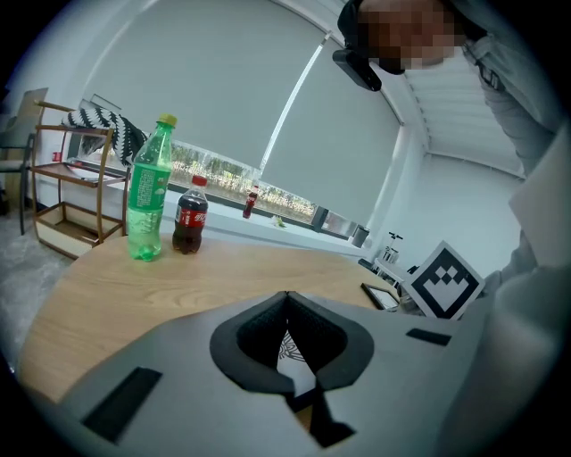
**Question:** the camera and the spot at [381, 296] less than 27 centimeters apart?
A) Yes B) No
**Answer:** B

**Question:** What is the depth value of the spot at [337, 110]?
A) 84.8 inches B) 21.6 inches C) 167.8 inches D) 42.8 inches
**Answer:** D

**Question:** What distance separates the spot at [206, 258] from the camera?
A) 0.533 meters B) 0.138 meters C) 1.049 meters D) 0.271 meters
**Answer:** D

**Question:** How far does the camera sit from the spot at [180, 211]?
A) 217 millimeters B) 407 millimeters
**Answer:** A

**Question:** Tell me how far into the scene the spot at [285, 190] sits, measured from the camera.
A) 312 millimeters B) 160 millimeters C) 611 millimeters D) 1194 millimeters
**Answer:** D

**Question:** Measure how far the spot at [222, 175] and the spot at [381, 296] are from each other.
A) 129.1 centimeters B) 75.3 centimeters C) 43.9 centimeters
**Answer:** A

